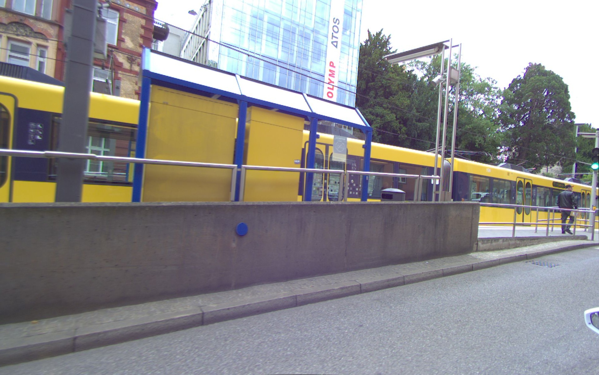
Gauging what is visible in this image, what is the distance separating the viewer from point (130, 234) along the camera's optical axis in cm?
339

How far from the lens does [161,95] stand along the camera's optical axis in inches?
151

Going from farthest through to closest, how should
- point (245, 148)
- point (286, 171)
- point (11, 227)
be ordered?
point (286, 171) > point (245, 148) > point (11, 227)

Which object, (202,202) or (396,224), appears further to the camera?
(396,224)

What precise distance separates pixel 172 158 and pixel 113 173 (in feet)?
9.66

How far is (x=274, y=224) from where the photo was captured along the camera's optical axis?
14.2ft

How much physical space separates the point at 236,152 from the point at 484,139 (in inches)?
2163

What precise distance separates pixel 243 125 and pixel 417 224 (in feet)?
12.0

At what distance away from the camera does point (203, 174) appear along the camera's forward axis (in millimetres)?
4162

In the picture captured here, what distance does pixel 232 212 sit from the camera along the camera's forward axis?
13.1ft

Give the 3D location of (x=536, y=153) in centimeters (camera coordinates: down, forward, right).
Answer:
(-524, 4581, 3495)

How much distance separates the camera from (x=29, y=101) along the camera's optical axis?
534 centimetres

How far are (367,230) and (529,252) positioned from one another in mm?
4819

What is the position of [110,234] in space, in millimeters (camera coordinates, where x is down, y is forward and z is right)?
(460, 3294, -2047)

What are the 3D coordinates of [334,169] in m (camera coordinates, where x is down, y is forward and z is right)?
(-0.32, 5.08, 0.55)

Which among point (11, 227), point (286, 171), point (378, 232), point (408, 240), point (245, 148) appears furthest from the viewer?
point (408, 240)

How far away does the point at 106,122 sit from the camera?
5.94 m

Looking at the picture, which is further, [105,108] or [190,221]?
[105,108]

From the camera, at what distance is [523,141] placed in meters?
49.4

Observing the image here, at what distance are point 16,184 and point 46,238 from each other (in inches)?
130

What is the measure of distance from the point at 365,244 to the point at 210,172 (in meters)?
2.74

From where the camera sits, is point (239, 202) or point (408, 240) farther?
point (408, 240)

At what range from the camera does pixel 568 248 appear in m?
7.98
